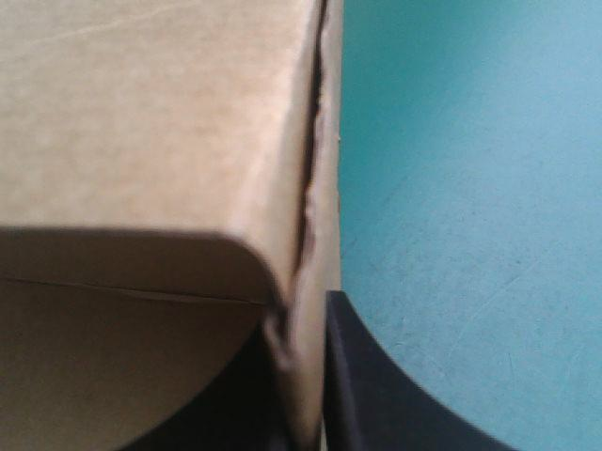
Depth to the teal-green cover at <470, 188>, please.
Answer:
~0.287m
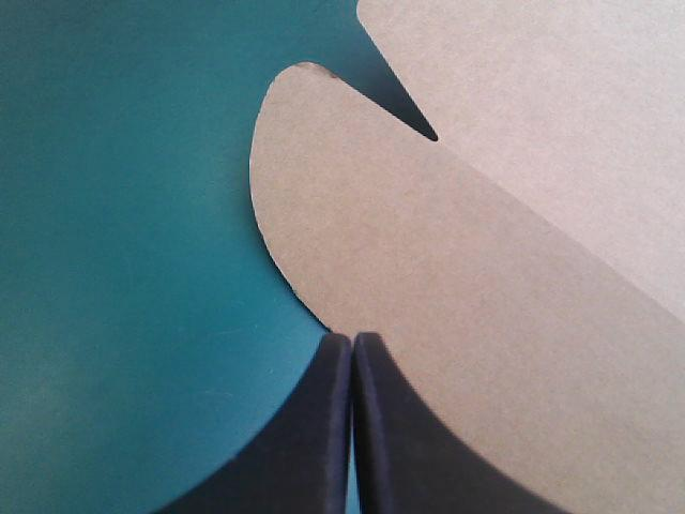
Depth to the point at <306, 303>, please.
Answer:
~0.257m
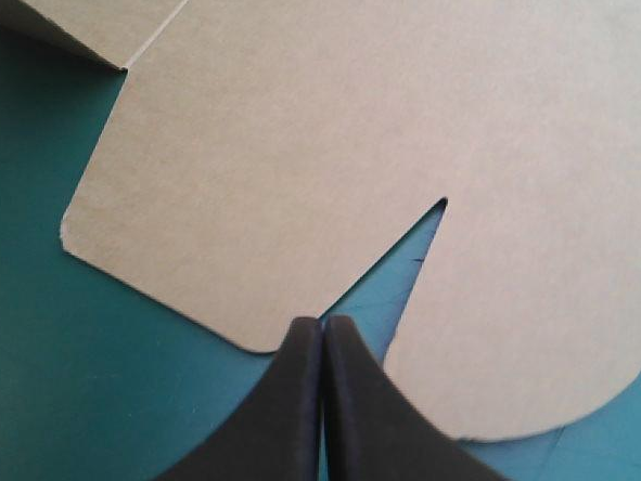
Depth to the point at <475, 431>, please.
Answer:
~0.187m
